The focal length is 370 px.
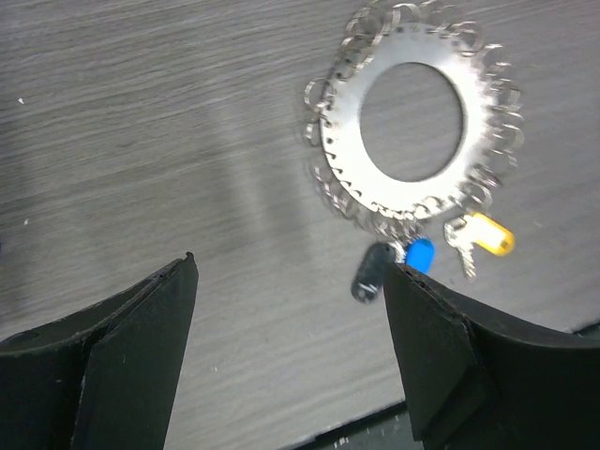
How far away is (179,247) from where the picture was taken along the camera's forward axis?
0.247 m

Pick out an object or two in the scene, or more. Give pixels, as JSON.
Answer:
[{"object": "keyring", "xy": [342, 141]}]

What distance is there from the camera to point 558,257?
12.46 inches

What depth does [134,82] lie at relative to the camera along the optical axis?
0.754ft

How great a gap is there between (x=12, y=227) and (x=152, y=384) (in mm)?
189

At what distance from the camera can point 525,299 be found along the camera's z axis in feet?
1.030

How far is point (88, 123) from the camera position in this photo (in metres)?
0.227

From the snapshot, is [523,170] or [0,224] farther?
[523,170]

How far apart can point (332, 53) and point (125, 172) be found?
0.160m

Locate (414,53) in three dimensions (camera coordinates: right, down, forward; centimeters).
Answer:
(8.3, -12.6, 26.7)

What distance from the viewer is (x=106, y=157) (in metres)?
0.231

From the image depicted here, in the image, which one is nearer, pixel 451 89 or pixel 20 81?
pixel 20 81

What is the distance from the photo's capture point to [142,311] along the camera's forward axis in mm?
95

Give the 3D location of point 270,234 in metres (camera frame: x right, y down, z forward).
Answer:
(-0.021, 0.005, 0.260)

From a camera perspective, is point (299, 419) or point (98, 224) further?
point (299, 419)

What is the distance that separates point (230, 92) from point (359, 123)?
0.304ft

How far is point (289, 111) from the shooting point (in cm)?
25.3

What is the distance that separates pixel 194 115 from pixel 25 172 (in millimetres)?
108
